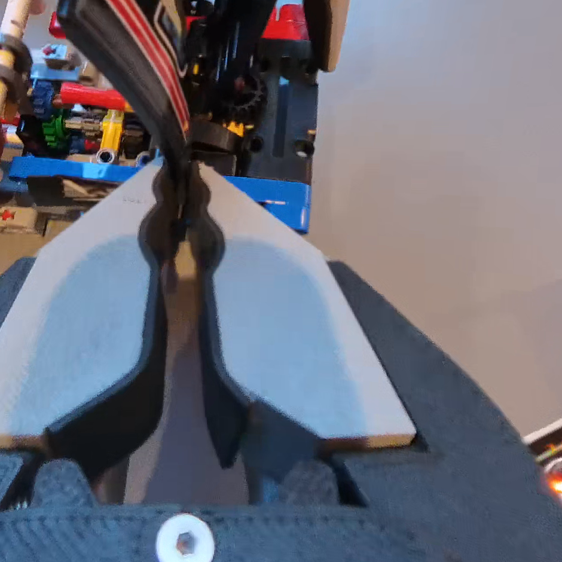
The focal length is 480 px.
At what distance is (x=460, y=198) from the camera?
0.215m

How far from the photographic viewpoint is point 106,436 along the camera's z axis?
0.223 feet

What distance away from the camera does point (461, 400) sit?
0.260 ft

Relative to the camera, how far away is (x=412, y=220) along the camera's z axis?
0.210 metres

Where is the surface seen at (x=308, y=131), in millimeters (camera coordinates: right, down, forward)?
(8, -51, 162)

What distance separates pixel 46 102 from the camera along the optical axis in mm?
159

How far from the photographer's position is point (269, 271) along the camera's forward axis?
0.312ft

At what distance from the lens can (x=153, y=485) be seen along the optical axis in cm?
17.8

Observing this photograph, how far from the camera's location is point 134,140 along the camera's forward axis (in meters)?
0.166

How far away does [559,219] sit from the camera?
8.54 inches
